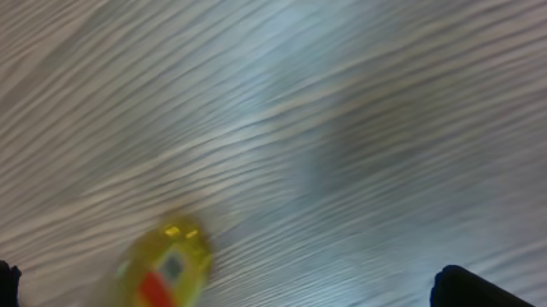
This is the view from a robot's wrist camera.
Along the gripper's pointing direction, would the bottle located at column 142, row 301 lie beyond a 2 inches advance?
Yes.
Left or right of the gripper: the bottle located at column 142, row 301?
Going by the photo, left.
